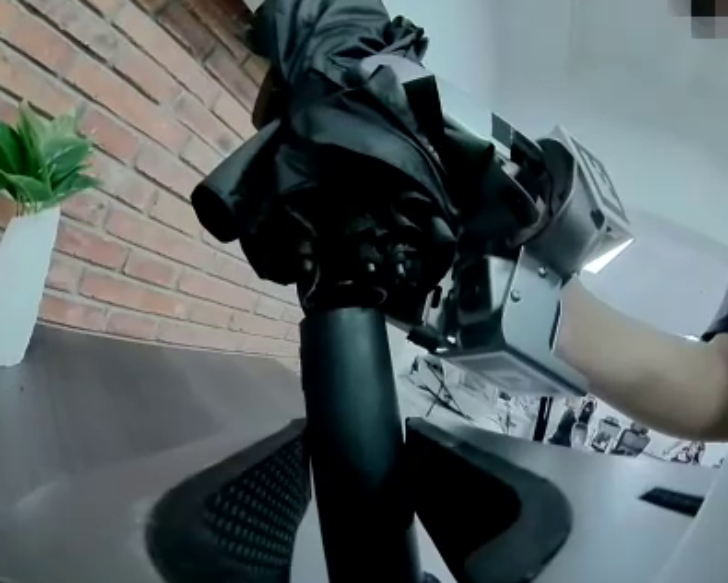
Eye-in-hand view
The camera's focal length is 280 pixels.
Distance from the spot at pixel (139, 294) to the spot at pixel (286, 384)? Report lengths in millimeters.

The distance is about 415 millimeters.

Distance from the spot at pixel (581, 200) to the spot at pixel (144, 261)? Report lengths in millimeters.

The distance is about 624 millimeters.

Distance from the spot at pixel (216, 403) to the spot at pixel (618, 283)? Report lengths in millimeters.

The distance is about 4954 millimeters.

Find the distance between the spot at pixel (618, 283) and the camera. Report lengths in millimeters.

Maybe 3301 millimeters.

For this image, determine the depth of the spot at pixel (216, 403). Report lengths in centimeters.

Approximately 44.4 centimeters.

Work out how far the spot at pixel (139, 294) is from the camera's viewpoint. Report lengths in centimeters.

Estimated at 45.6 centimeters.

